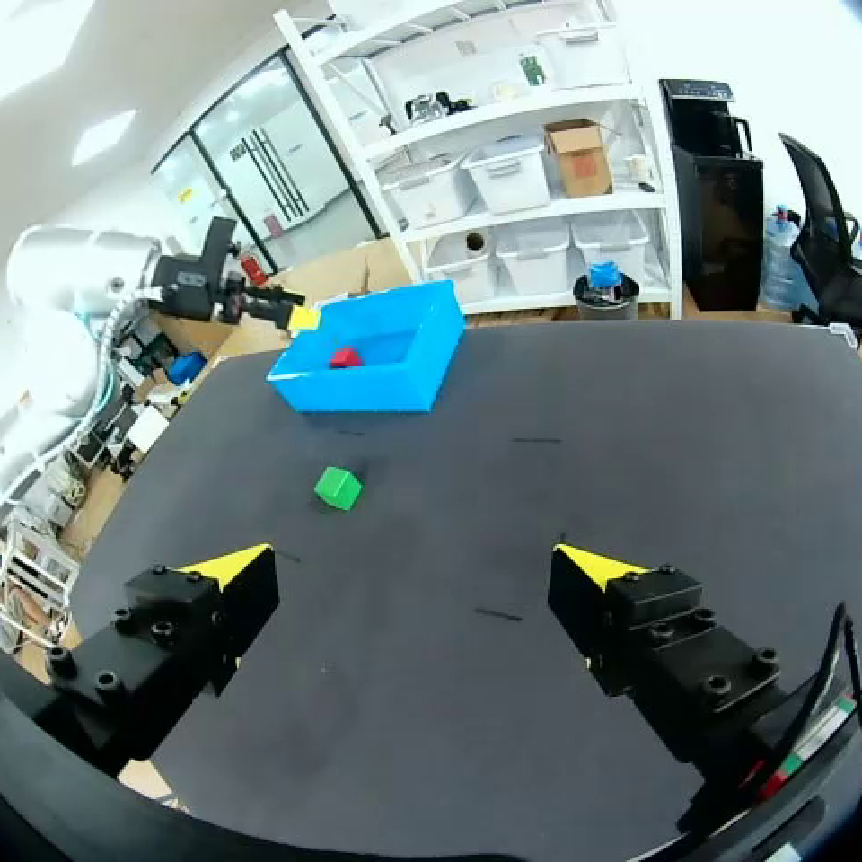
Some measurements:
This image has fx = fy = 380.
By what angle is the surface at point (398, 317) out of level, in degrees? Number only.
85
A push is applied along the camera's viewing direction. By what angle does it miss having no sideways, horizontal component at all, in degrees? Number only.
46
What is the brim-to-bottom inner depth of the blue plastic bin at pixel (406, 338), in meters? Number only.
0.069
